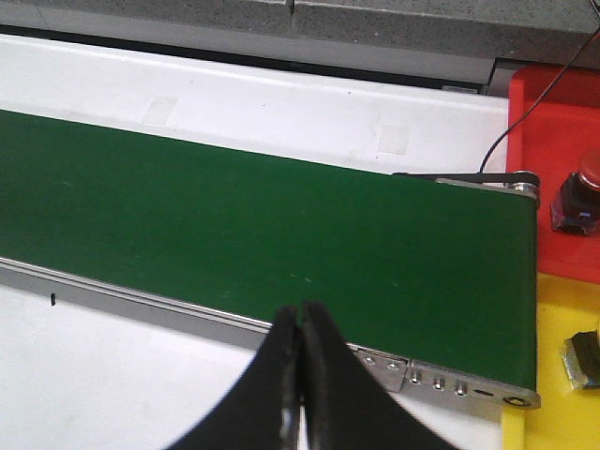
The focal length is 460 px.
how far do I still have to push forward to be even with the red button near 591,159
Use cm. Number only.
26
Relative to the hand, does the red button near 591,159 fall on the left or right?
right
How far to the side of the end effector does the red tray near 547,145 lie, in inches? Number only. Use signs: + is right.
+10
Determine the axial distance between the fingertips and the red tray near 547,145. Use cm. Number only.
37
